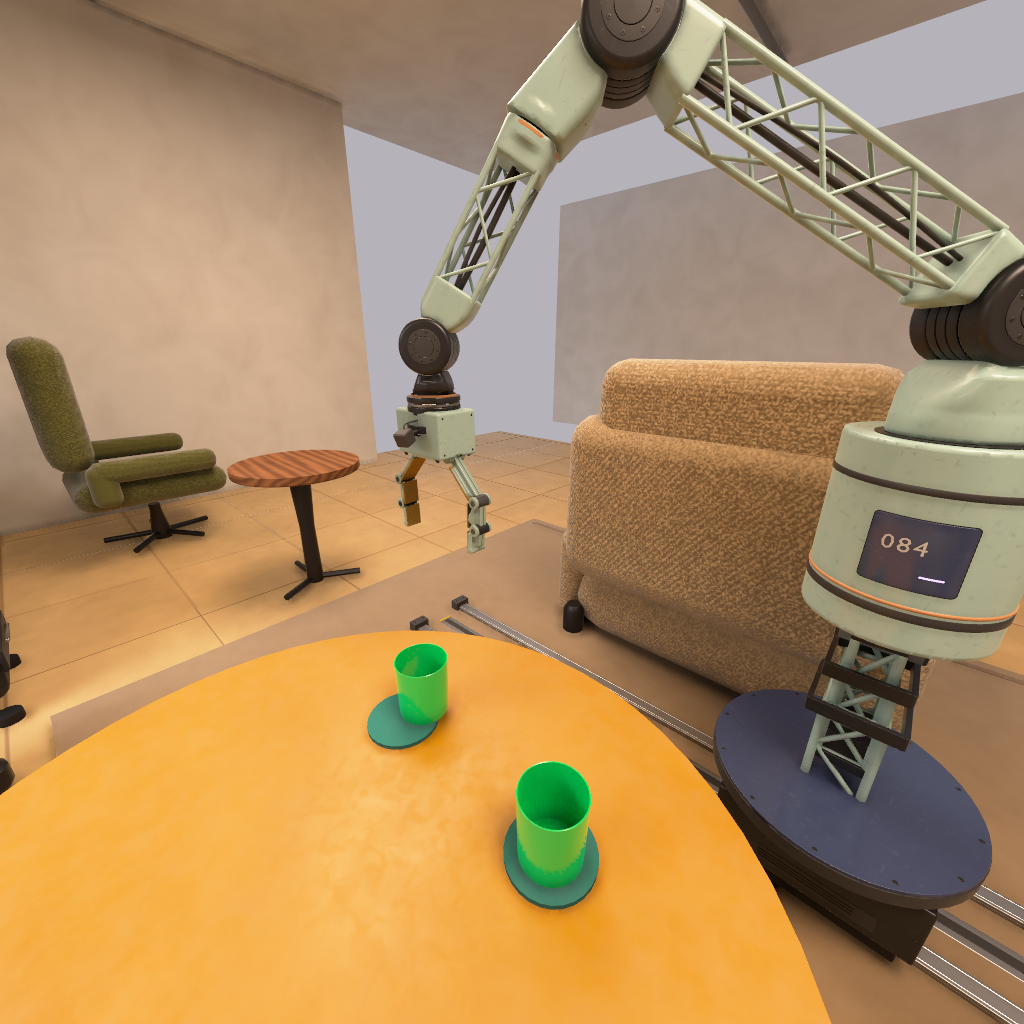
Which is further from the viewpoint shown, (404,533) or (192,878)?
(404,533)

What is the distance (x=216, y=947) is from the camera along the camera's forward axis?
0.539m

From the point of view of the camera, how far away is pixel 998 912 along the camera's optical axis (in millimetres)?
930

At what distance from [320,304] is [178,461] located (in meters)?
2.113

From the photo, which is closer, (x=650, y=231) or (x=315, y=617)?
(x=315, y=617)

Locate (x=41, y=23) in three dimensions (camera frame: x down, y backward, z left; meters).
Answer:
(-2.707, -2.472, 2.607)

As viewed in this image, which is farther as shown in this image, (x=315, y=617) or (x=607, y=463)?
(x=315, y=617)

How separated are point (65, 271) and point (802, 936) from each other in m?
4.481

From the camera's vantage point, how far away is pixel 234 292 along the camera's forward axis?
11.212 feet

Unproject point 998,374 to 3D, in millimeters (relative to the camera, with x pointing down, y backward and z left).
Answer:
(-188, -611, -666)

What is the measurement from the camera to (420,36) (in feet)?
9.391

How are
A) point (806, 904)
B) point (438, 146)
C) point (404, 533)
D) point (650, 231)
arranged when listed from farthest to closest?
point (650, 231), point (438, 146), point (404, 533), point (806, 904)

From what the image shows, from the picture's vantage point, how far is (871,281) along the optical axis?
4298mm

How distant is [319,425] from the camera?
414.1 centimetres

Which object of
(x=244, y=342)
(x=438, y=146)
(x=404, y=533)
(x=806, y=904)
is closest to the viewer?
(x=806, y=904)

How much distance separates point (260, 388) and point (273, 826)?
379.8 centimetres

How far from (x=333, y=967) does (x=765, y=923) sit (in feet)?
1.743

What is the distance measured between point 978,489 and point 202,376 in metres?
4.209

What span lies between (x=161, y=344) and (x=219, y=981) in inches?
151.13

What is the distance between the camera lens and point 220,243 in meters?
3.284

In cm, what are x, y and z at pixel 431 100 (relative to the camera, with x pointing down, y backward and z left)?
(-332.5, -360.5, 65.0)

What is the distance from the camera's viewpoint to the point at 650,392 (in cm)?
133.2

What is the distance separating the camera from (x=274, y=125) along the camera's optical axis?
132.08 inches
